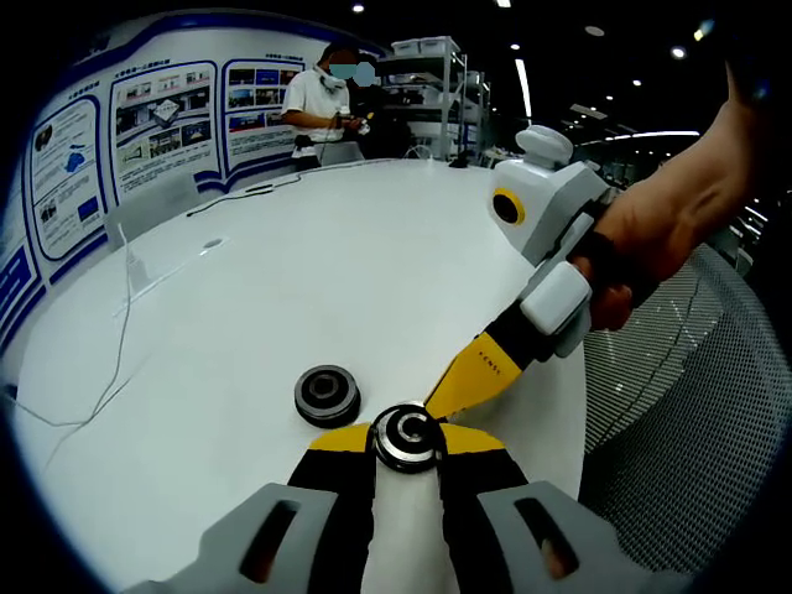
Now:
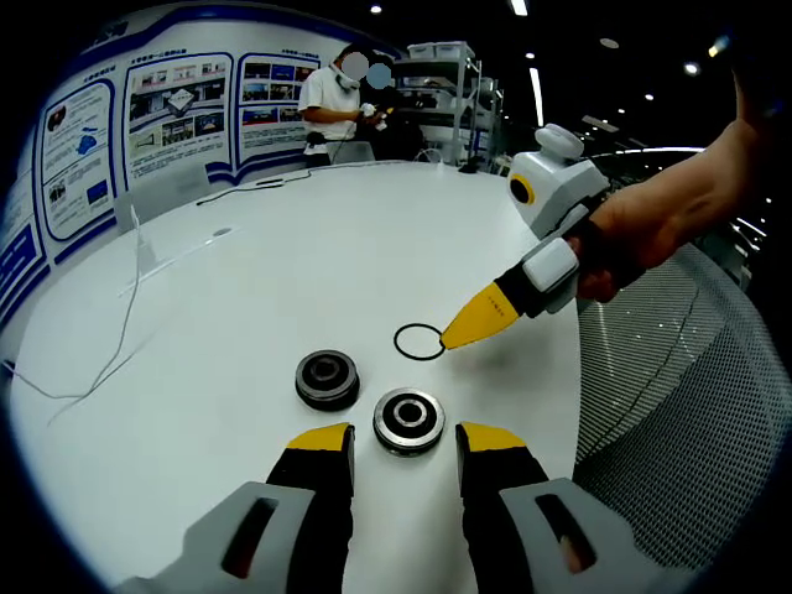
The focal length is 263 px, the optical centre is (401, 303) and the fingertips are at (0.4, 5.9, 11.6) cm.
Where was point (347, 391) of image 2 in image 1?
[347, 408]
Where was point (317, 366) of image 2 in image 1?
[316, 383]
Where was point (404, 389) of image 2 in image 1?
[407, 402]
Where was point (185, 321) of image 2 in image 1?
[180, 340]
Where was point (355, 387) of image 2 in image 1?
[356, 404]
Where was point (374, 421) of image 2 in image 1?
[378, 437]
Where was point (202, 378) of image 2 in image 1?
[200, 399]
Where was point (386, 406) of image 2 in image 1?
[390, 421]
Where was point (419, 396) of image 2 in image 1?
[423, 410]
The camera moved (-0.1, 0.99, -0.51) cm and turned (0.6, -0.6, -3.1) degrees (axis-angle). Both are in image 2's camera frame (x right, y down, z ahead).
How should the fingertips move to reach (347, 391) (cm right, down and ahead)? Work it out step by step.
In image 1: (347, 408)
Lens distortion: too large to triangulate
Depth by eye ≈ 15.8 cm
Right of the camera ≈ -3.5 cm
Down from the camera ≈ 5.6 cm
From the fingertips = (right, down, depth) - fingertips = (-3.5, 5.6, 15.8) - (0.4, 5.9, 11.6) = (-3.9, -0.3, 4.2) cm
Between the fingers? no
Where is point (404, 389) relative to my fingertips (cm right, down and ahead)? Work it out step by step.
In image 1: (407, 402)
Lens distortion: too large to triangulate
Depth by eye ≈ 15.9 cm
Right of the camera ≈ 0.1 cm
Down from the camera ≈ 5.4 cm
From the fingertips = (right, down, depth) - fingertips = (0.1, 5.4, 15.9) - (0.4, 5.9, 11.6) = (-0.3, -0.5, 4.3) cm
Between the fingers? no
